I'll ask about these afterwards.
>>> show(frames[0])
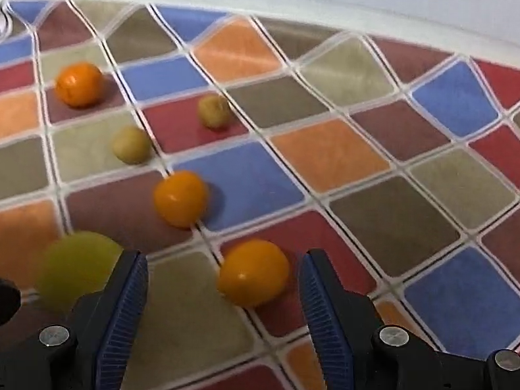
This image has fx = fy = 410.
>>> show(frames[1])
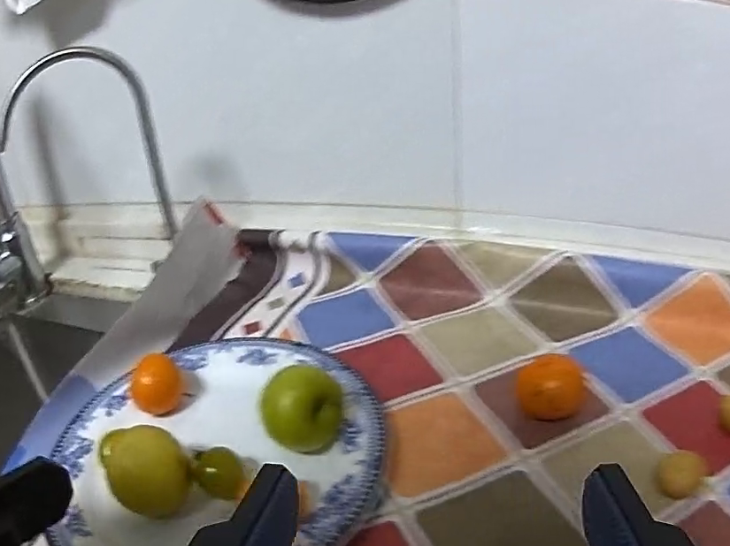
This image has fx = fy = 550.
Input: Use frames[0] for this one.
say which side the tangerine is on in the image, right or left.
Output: left
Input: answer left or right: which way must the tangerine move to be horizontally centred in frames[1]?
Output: left
